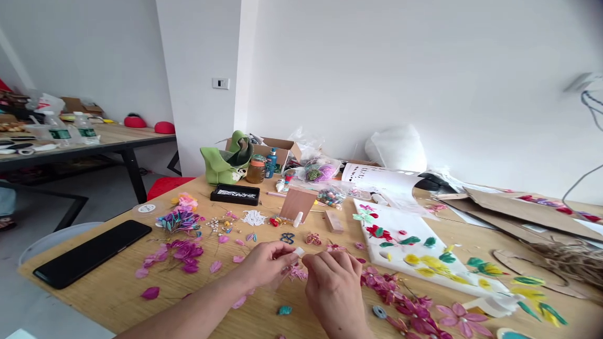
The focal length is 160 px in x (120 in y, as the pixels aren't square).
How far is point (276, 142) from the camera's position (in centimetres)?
89.1

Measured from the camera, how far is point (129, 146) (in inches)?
33.16

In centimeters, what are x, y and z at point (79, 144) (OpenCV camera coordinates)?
(-120.1, -18.9, 63.9)

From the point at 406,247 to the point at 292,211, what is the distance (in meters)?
0.315

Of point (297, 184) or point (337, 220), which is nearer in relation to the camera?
point (337, 220)

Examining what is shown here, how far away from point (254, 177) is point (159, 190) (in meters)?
0.689

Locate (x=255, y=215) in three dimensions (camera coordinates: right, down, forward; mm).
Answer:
(-138, 186, 477)

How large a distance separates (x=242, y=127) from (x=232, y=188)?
830mm

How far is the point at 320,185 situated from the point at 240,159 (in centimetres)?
39.4

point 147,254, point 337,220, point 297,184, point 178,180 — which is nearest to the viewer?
point 147,254

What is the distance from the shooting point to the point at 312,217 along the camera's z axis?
543mm

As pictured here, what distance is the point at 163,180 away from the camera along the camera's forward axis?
3.131 feet

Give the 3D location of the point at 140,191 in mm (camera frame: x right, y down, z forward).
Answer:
(-1256, 230, 1029)

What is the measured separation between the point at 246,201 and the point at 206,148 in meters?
0.272

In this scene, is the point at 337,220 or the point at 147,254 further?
the point at 337,220

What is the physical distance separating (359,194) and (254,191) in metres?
0.452

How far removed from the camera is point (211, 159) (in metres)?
0.477

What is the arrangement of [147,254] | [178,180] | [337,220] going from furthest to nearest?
[178,180] > [337,220] > [147,254]

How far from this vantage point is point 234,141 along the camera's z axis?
1.898 ft

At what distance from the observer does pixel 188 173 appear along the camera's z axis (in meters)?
1.421

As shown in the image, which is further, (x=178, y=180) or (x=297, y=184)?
(x=178, y=180)

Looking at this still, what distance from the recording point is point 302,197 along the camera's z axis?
1.449ft

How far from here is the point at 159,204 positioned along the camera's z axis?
40.1cm
